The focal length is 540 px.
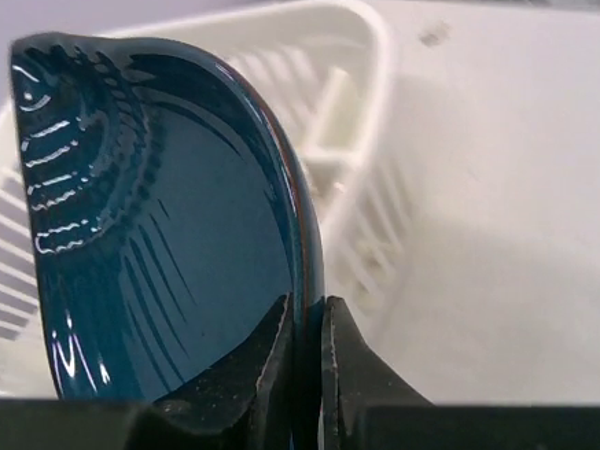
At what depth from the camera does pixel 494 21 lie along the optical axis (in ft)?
1.775

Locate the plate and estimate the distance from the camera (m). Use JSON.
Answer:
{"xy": [155, 229], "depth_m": 0.194}

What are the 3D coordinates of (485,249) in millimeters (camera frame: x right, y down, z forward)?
(144, 19, 409)

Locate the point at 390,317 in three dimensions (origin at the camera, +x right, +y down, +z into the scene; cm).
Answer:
(7.1, 7.3, 41.4)

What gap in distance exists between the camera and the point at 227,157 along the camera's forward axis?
0.564ft

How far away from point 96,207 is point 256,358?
129mm

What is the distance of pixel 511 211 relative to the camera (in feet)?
1.366

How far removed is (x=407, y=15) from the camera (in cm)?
60.4

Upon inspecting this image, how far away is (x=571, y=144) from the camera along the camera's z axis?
42.5 cm

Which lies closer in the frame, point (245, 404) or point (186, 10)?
point (245, 404)

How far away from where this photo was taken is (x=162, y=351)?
7.49 inches

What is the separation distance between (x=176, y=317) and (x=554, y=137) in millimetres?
369

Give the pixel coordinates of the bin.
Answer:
[354, 92]

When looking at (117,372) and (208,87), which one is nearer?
(208,87)

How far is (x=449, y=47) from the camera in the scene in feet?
1.793

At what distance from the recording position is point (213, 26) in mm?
451

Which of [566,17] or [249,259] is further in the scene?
[566,17]

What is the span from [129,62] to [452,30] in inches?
17.86

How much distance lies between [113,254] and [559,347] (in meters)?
0.291
